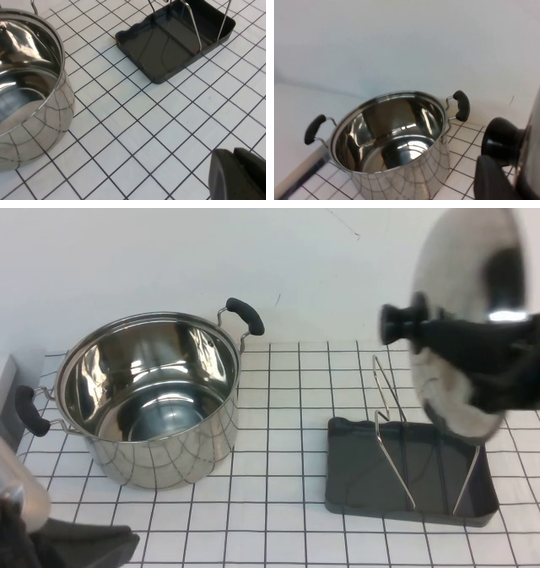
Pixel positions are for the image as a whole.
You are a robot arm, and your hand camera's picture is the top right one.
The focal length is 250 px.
Depth estimate for point 451,150, please. In m, please. Round it. Just the number.

0.56

Guess how far point 294,22 is from the lens. In m, please. Round it. Just the number.

0.78

Can you tell how far point 371,94 is from the camera, in m? Round it. Just the number.

0.80

Tell me how far into the scene point 333,83 sits, measured from the camera. In m, please. Round it. Just the number.

0.89

Would you say point 424,63 sits under 0.4m away from the camera? Answer yes or no.

no

I need to know if point 330,23 is closer than 0.4m to the camera. Answer yes or no.

no

What's the depth to point 351,38, in m? Round it. Just the number.

0.68

